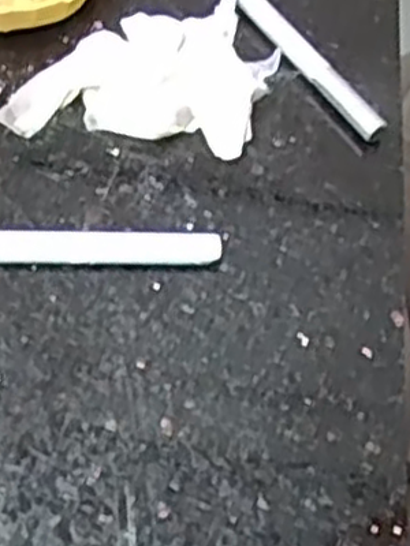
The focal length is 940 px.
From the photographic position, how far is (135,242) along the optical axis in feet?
0.844

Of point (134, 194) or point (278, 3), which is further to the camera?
point (278, 3)

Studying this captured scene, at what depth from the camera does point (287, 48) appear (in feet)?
0.978

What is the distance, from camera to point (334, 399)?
0.243 m

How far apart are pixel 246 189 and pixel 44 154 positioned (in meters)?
0.060

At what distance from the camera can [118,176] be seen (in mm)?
271

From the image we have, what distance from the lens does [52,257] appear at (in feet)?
0.832

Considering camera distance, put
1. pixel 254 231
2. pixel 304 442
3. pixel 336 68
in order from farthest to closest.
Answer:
pixel 336 68
pixel 254 231
pixel 304 442

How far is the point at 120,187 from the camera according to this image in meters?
0.269

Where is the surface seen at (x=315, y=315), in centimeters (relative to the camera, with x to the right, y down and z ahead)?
(2.9, 1.1, 25.3)

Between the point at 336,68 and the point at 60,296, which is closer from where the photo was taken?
the point at 60,296

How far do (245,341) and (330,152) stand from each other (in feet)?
0.231

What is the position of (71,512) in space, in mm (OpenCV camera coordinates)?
(-31, 55, 222)

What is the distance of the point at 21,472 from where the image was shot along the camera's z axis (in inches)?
8.87

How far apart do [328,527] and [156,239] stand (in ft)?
0.280

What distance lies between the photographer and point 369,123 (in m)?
0.282

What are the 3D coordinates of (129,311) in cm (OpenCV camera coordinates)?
(-2.0, 1.0, 24.9)

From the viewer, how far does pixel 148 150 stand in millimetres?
276

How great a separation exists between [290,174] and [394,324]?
0.178 feet

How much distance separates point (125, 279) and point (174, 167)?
0.133 ft

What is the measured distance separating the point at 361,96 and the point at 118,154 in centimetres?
7.7

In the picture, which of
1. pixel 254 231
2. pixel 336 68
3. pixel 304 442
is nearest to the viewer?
pixel 304 442

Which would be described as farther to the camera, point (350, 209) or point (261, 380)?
point (350, 209)
